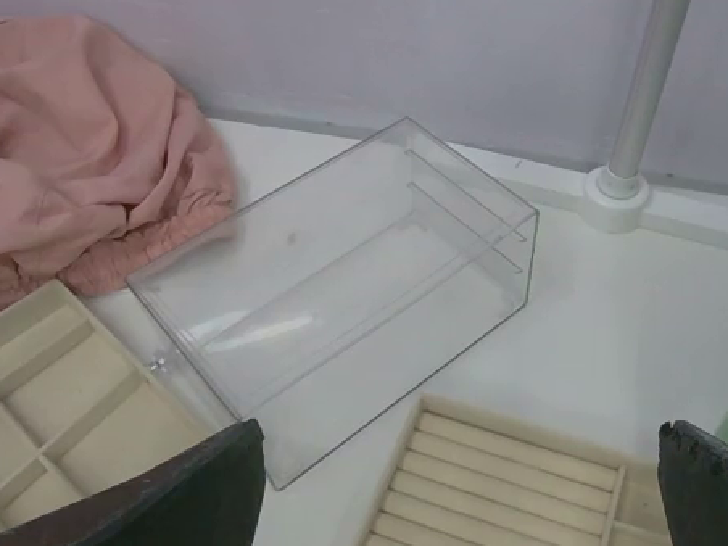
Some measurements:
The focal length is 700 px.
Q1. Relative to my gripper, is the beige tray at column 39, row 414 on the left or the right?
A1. left

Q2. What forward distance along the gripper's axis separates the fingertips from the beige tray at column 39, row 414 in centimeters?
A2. roughly 19.3 centimeters

